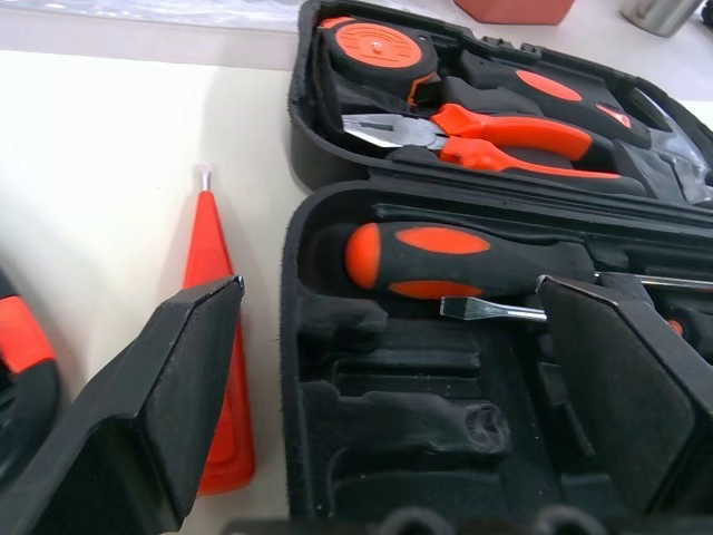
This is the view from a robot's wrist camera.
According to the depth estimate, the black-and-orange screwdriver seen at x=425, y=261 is 142 millimeters from the camera.
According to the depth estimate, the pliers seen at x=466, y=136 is 191 millimeters from the camera.
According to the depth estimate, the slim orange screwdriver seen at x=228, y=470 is 106 millimeters from the camera.
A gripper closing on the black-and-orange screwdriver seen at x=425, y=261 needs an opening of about 23 millimeters.
